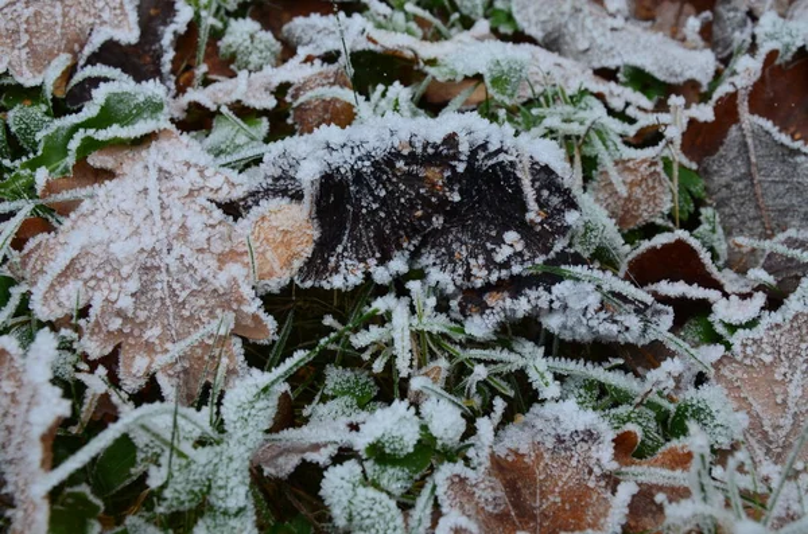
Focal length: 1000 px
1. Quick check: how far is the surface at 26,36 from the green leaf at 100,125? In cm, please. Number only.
4.1
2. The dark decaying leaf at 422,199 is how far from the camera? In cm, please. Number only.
29.2
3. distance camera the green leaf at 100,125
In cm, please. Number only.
30.9
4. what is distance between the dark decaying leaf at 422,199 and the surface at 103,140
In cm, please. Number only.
9.9
